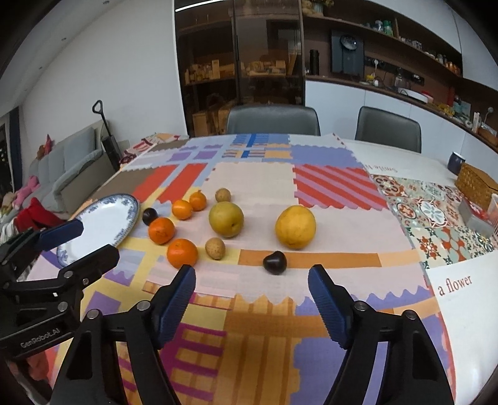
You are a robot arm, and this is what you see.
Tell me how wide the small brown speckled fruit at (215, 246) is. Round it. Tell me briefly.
1 inch, roughly.

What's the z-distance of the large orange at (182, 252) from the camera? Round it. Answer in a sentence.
It's about 9 inches away.

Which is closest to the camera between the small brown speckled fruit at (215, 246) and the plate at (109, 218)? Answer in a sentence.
The small brown speckled fruit is closer.

